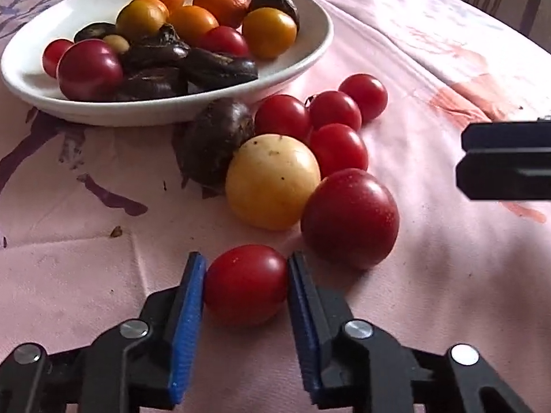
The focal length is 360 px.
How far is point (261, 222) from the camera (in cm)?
14.2
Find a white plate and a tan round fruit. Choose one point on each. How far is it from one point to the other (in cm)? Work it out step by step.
White plate: at (94, 6), depth ≈ 30.0 cm
Tan round fruit: at (273, 174), depth ≈ 13.8 cm
Gap in the image plane ≈ 23.2 cm
Depth gap = 30.0 - 13.8 = 16.2 cm
Total distance = √(gap in the image plane² + depth gap²) = √(23.2² + 16.2²) = 28.3 cm
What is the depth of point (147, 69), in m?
0.195
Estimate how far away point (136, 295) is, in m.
0.131
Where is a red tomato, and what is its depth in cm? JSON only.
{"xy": [248, 281], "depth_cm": 10.9}
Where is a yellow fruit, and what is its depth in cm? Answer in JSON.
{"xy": [142, 18], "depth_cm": 22.6}
